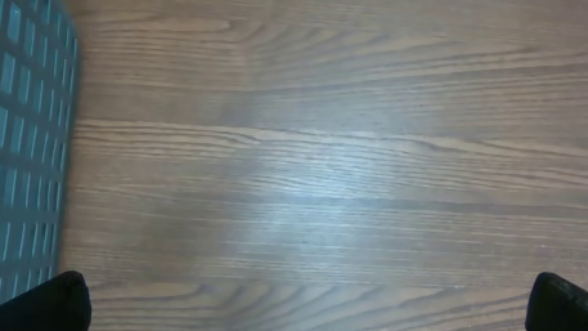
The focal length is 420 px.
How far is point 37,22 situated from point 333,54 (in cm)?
28.6

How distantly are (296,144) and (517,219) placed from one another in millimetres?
259

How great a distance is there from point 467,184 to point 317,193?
0.556 feet

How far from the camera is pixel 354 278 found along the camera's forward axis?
1.425ft

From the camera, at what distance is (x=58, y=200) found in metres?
0.396

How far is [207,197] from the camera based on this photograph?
433 millimetres

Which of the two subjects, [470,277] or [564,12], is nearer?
[470,277]

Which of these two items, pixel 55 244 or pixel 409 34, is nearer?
pixel 55 244

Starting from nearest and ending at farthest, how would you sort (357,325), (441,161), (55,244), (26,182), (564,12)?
(26,182) < (55,244) < (357,325) < (441,161) < (564,12)

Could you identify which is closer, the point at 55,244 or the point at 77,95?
the point at 55,244

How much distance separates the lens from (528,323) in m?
0.090

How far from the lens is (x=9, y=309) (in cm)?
7.8

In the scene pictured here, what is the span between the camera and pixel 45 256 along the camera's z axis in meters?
0.370

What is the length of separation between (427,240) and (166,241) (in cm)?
27.1

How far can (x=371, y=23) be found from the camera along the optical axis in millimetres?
480

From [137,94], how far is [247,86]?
0.384 feet

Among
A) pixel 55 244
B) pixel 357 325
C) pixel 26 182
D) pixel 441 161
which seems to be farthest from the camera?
pixel 441 161

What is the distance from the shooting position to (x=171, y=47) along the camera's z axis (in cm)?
45.4

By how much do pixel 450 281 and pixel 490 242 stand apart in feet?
0.205

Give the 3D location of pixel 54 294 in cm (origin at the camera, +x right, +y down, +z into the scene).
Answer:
(-4.9, 2.6, 8.7)

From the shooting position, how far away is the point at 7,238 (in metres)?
0.292

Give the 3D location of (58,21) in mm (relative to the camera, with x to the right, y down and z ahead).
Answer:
(-208, -128, 366)

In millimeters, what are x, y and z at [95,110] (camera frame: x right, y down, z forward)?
(-207, -58, 437)
